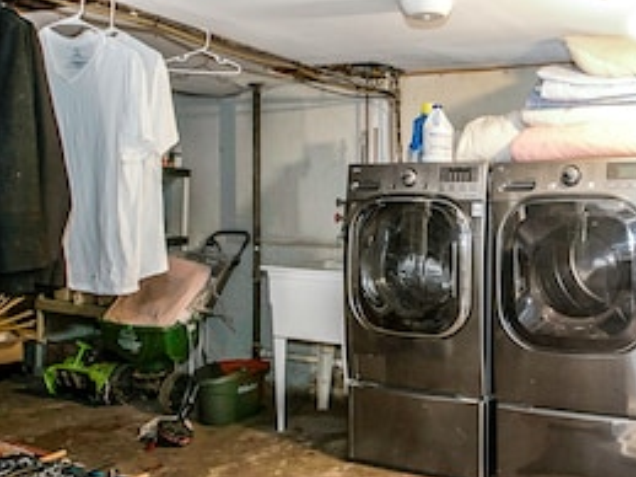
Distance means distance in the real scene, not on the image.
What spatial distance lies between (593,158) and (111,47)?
2004mm

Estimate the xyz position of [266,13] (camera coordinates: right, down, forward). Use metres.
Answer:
(-0.22, -1.03, 3.38)

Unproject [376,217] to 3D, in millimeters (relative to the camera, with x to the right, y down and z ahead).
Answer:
(325, -114, 3817)

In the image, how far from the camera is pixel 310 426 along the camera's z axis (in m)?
4.58

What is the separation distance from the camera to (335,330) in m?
4.29

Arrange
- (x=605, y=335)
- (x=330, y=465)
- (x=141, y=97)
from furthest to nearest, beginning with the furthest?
(x=330, y=465) > (x=605, y=335) > (x=141, y=97)

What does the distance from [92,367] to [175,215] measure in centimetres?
126

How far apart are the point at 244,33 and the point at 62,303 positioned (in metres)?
2.94

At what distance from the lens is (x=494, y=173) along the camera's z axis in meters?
3.41

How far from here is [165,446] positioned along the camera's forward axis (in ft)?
14.4

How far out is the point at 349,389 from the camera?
391cm

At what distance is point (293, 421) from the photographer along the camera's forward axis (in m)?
4.70

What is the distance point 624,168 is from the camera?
3008 mm

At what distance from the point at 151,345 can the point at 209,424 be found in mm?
891

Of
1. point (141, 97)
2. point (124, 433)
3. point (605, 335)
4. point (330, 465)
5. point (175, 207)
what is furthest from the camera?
point (175, 207)

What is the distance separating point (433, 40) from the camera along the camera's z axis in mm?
3808

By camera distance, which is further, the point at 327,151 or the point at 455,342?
the point at 327,151

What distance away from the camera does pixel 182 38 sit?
135 inches

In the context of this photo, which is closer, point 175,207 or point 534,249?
point 534,249

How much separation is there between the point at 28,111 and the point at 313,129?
10.3 ft

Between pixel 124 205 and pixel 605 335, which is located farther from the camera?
pixel 605 335

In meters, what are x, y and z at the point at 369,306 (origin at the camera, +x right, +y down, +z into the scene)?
(0.29, 0.35, 3.85)

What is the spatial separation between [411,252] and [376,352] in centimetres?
54
